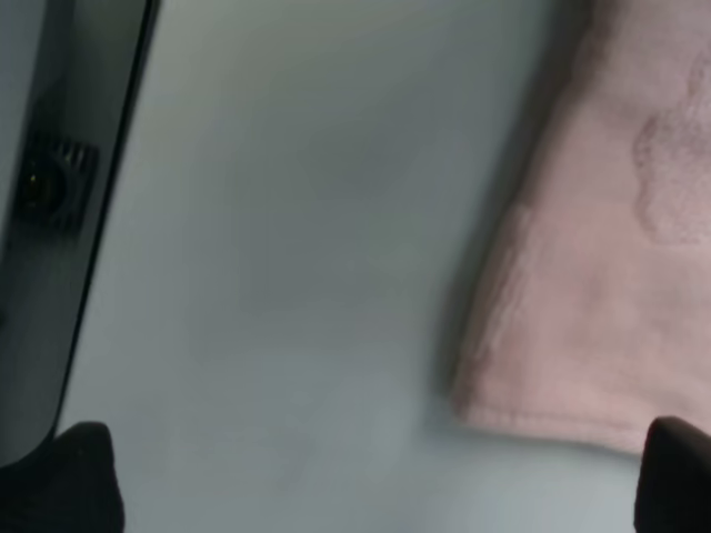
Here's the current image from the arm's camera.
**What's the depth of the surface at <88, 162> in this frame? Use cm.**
15.3 cm

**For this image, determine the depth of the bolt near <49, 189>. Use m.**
0.154 m

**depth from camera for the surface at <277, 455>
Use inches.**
6.9 in

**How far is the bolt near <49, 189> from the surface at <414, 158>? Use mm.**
83 mm

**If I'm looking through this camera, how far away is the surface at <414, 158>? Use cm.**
15.7 cm

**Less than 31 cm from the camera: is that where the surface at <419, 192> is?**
Yep

